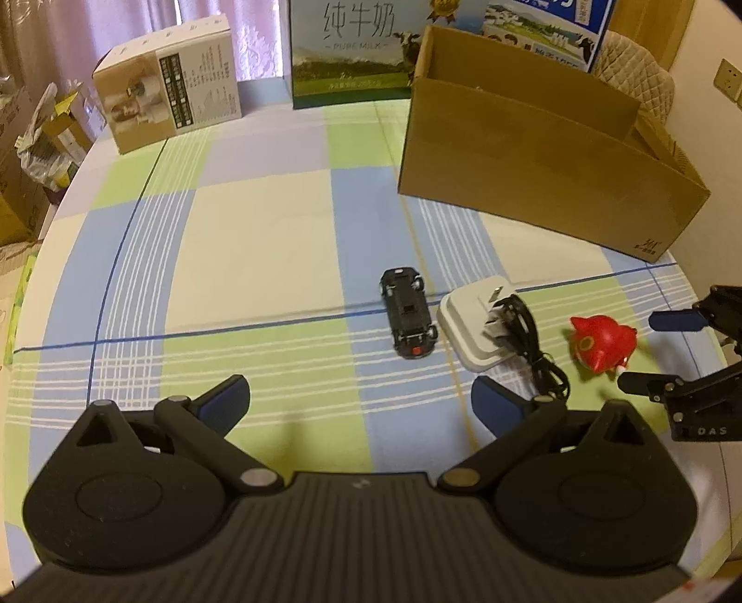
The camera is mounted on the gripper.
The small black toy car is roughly 0.03 m across.
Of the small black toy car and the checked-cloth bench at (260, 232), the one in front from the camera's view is the small black toy car.
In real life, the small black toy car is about 0.07 m long.
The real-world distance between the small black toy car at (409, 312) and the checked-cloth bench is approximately 0.15 m.
